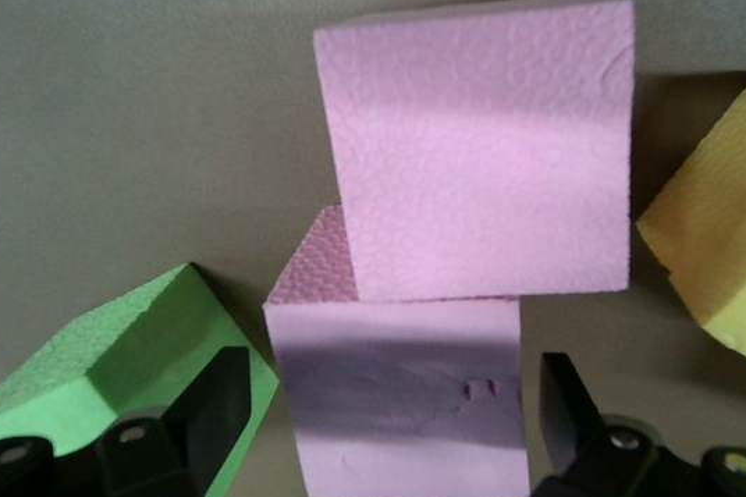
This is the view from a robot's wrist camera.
Query: Does the green block located at (125, 357) sit sideways between the pink block located at (404, 389) and the image's right edge?
Result: no
Query: Sweeping across the picture rightward, which of the pink block located at (404, 389) or the green block located at (125, 357) gets touched first?
Result: the green block
